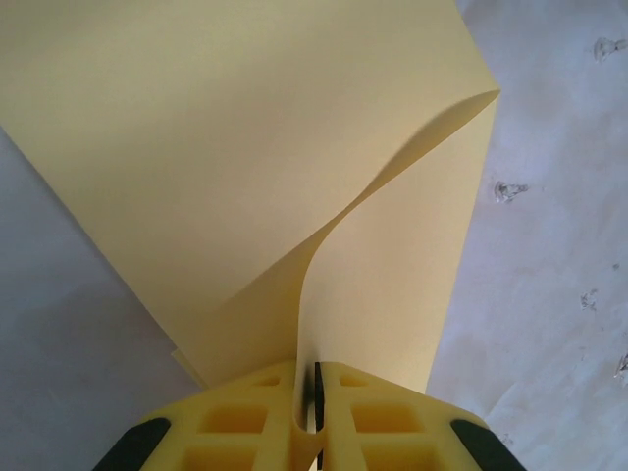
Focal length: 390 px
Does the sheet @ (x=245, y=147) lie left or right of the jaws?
left

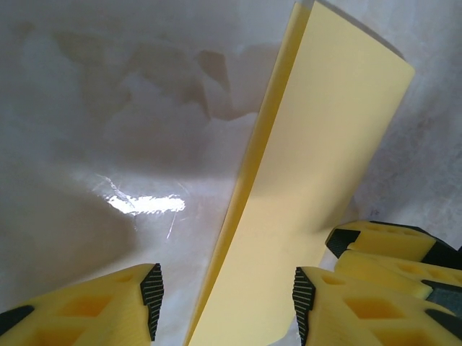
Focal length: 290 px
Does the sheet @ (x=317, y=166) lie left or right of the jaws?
right

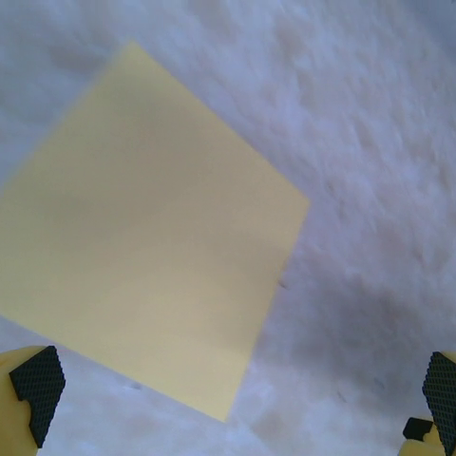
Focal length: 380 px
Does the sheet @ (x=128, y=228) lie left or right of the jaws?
left

